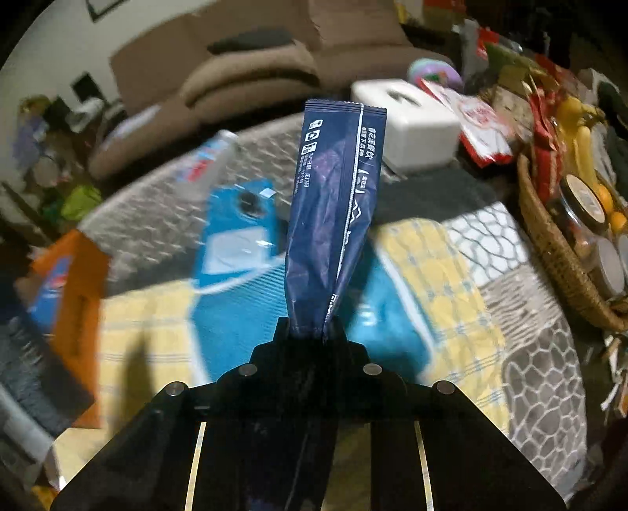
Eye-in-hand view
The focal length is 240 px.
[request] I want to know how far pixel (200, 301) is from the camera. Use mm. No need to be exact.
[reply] That's 246mm.
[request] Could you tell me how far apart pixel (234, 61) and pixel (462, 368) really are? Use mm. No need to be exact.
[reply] About 1044mm, straight-line.
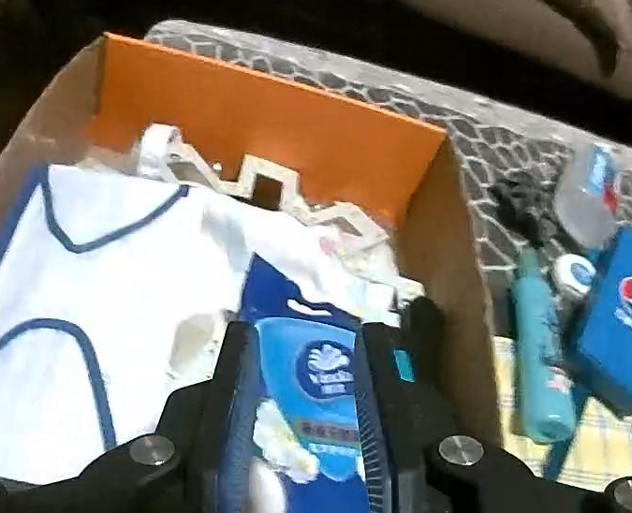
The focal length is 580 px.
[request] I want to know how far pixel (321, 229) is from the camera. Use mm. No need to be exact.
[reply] That's 358mm.
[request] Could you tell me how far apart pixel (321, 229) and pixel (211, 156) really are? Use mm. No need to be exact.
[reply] About 96mm, straight-line.
